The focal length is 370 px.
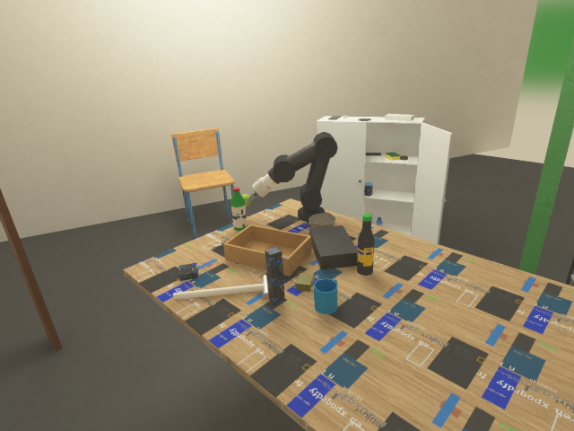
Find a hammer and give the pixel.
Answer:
(225, 291)

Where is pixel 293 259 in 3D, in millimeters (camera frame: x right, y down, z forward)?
(26, 165, 1404)

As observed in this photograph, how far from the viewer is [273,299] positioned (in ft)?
4.039

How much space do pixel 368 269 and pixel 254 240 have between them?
1.803 feet

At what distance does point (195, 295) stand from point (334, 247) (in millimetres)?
556

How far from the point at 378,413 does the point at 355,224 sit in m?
1.007

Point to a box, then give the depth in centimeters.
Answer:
[188, 271], 141.2 centimeters

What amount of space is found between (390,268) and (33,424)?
67.33 inches

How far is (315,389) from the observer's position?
92.7 cm

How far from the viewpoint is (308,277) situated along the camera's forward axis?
1.329m

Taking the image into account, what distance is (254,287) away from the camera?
4.278ft

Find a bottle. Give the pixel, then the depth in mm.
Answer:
(239,210), 1733 mm

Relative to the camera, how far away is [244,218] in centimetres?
176.2

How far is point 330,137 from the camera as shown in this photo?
5.464ft

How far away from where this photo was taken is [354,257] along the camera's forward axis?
142.0 cm

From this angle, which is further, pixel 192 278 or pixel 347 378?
pixel 192 278

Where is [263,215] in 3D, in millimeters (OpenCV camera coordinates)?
(-123, 2, 1922)

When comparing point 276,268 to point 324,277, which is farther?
point 324,277

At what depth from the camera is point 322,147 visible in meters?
1.683

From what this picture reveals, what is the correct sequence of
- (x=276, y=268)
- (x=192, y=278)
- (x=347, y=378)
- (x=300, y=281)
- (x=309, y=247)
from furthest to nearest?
(x=309, y=247)
(x=192, y=278)
(x=300, y=281)
(x=276, y=268)
(x=347, y=378)
